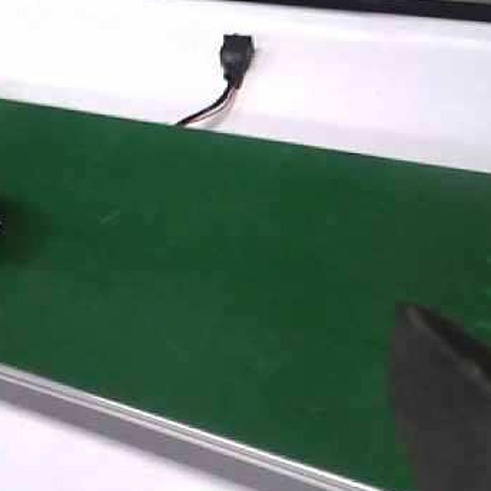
Need the left-right offset of the small black connector at (238, 50) wrt the fingertips. I need it in centimetres. Just the number. Count right as positive.

+5

how far r the fingers from the green conveyor belt
I need it in centimetres. Just the number.

20

how far forward must the claw go to be level with the small black connector at (238, 50)
I need it in centimetres. Just the number.

37

